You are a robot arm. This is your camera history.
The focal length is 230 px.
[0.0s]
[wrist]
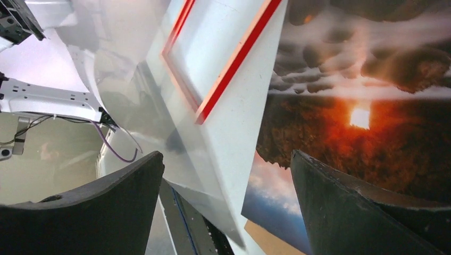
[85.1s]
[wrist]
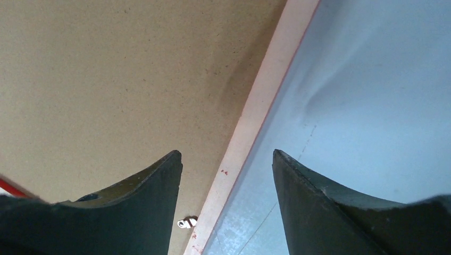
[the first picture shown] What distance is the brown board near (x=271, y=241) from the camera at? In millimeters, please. 326 mm
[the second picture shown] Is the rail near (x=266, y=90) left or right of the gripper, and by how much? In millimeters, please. 25 mm to the right
